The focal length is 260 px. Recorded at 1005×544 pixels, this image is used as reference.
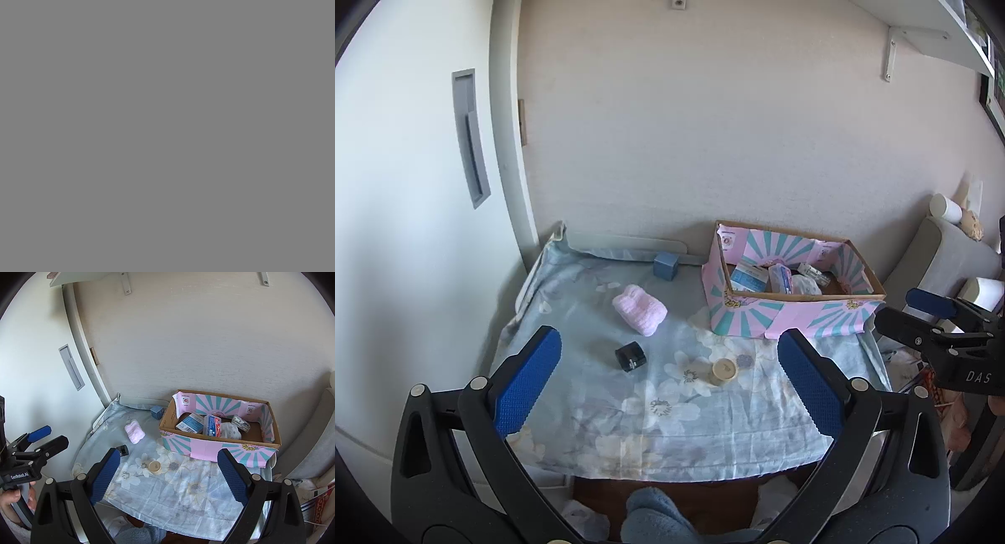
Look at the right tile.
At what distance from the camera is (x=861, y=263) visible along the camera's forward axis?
42.8 centimetres

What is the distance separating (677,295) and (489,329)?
360 millimetres

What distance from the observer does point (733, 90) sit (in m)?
0.32

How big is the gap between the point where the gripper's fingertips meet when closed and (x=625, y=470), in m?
0.25

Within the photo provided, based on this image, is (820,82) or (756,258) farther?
(756,258)

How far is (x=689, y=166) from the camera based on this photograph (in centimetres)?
40.9

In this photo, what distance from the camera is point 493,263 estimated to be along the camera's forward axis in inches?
15.07

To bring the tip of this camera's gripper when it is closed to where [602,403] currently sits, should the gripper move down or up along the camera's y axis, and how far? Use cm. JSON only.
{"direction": "down", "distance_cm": 14.8}

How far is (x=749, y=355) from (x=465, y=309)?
46.7 centimetres

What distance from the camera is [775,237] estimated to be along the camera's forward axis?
0.48 metres

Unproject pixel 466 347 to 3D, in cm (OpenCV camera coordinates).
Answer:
(-32.4, 12.3, 30.1)

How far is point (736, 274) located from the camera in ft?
1.54

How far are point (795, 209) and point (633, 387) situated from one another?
1.435 ft

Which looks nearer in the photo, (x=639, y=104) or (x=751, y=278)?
(x=639, y=104)

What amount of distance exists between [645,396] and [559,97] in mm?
464

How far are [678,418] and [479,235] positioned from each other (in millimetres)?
409

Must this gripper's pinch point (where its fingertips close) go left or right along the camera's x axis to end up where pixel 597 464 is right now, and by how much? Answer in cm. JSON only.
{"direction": "left", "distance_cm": 9.0}

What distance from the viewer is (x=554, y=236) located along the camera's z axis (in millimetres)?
477

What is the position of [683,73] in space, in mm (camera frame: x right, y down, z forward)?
(19, -296, 304)

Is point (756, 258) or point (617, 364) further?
point (756, 258)

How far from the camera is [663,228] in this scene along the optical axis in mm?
485

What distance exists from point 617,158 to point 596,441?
42.3 cm

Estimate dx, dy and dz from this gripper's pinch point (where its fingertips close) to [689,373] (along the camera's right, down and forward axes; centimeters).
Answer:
(2.9, 11.8, 22.9)

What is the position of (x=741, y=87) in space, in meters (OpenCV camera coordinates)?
(0.112, -0.288, 0.319)

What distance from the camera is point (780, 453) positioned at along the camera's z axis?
0.887 feet
